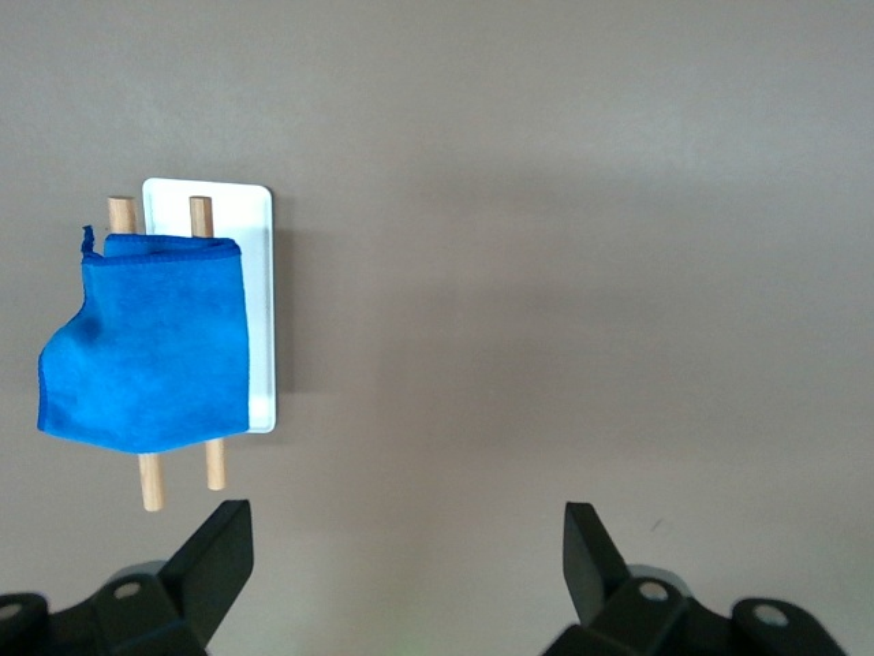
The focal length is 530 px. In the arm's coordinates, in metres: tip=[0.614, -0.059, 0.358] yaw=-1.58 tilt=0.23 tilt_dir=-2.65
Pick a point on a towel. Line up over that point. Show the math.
Towel: at (152, 343)
Spot straight below the gripper: (387, 292)
Error right in the image ≈ -0.161 m
Error up in the image ≈ 0.004 m
Image right, in the arm's axes = (cos(yaw), sin(yaw)) = (cos(-1.58), sin(-1.58)) = (-0.009, -1.000)
Image up, in the arm's axes = (-sin(yaw), cos(yaw)) = (1.000, -0.009)
Move = error right × image right + error up × image up = -0.161 × (-0.009, -1.000) + 0.004 × (1.000, -0.009) = (0.005, 0.161) m
Target = tip + move = (0.614, -0.059) + (0.005, 0.161) = (0.619, 0.102) m
Distance to move = √(0.005² + 0.161²) = 0.161 m
Lined up already (within 0.02 m)? 0.161 ≥ 0.02, so no
